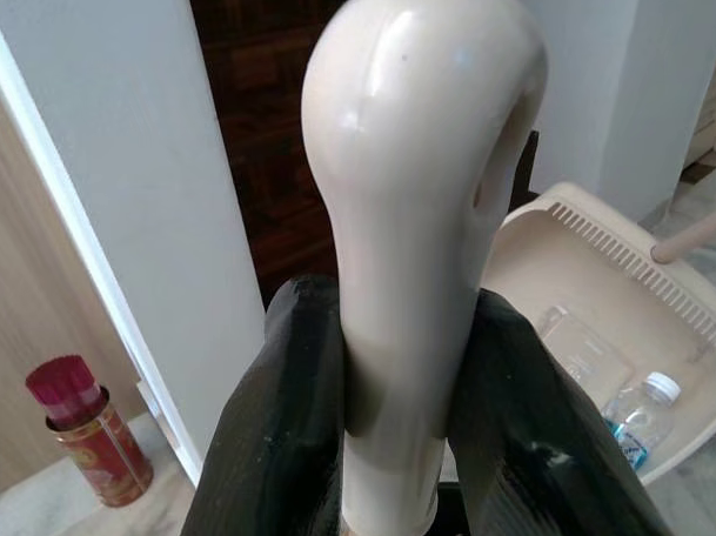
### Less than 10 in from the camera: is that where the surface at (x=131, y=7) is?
no

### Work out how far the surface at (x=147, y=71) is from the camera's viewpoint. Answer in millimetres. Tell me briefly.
The surface at (x=147, y=71) lies at roughly 414 mm from the camera.

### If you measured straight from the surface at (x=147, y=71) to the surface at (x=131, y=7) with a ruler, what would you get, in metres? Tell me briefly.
Taking depth into account, the surface at (x=147, y=71) and the surface at (x=131, y=7) are 0.05 m apart.

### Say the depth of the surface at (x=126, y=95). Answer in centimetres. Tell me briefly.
Along the camera's viewing axis, the surface at (x=126, y=95) is 41 cm out.

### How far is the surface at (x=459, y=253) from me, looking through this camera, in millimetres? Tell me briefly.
In camera coordinates, the surface at (x=459, y=253) has a depth of 62 mm.

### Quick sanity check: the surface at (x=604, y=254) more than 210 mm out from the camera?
yes

